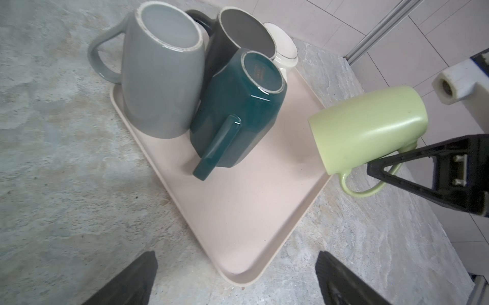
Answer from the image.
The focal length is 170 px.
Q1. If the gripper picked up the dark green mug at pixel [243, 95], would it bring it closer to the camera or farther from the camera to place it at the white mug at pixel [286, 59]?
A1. Farther

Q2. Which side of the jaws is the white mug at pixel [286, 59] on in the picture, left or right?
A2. Right

